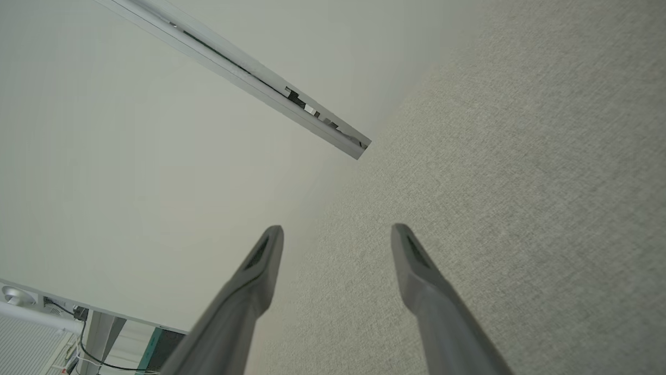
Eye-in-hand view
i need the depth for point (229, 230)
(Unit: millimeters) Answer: 811 mm
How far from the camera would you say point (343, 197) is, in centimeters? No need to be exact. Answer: 40 cm
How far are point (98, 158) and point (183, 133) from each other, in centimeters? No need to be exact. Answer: 23 cm
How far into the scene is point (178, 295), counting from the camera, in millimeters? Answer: 913 mm
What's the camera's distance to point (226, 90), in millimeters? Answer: 641 mm
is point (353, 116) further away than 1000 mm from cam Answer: nope
